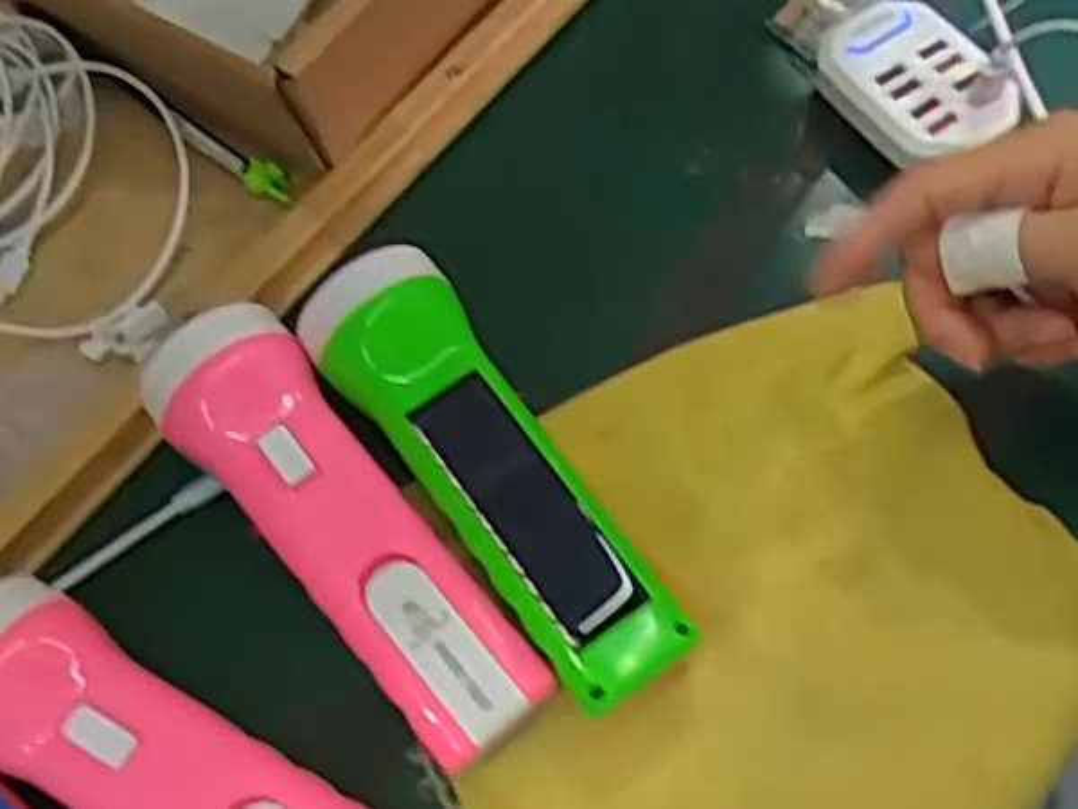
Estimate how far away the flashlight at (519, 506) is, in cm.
35.7
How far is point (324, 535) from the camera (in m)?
0.333
